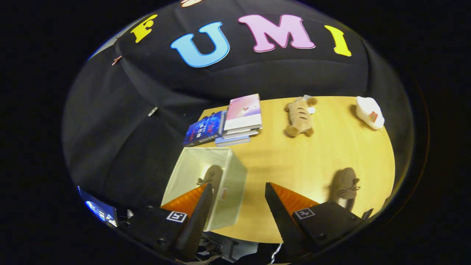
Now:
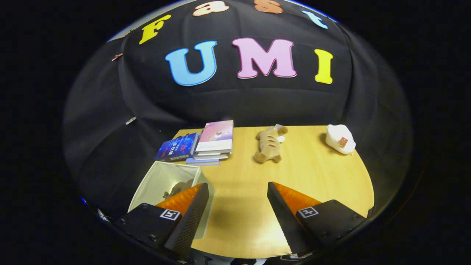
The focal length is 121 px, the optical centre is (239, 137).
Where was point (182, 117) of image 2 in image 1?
[205, 97]
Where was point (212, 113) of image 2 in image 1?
[235, 89]
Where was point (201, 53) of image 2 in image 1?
[209, 34]
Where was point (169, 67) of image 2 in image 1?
[178, 53]
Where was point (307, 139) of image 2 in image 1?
[338, 110]
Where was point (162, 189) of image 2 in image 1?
[194, 176]
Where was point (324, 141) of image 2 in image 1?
[355, 114]
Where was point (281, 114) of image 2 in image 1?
[307, 85]
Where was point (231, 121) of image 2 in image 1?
[256, 95]
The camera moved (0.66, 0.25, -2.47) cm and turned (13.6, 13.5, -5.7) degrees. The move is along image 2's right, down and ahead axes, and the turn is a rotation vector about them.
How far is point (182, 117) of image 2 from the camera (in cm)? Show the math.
In image 1: (205, 97)
Lens distortion: too large to triangulate
Depth by eye ≈ 84.8 cm
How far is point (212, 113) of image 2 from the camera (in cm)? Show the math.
In image 1: (235, 89)
Lens distortion: too large to triangulate
Depth by eye ≈ 79.3 cm
